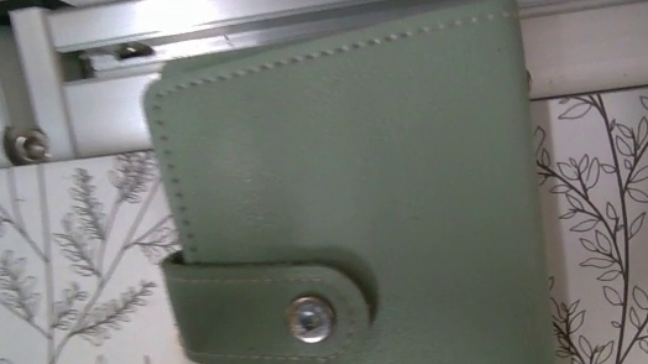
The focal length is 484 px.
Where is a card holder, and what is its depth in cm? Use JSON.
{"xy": [355, 265], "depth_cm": 9.7}
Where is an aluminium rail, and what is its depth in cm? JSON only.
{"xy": [638, 49], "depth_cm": 10.3}
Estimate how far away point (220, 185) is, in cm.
9.7
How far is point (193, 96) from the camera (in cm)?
9.5
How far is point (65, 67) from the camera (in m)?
0.13
